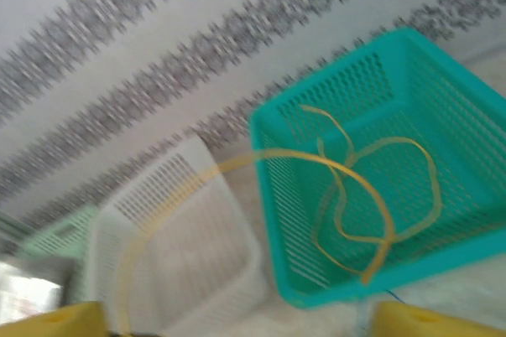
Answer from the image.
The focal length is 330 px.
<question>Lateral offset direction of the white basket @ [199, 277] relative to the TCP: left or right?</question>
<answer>Left.</answer>
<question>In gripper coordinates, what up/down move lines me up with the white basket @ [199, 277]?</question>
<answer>Down 276 mm.</answer>
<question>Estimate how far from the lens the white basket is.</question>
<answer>Approx. 523 mm.</answer>
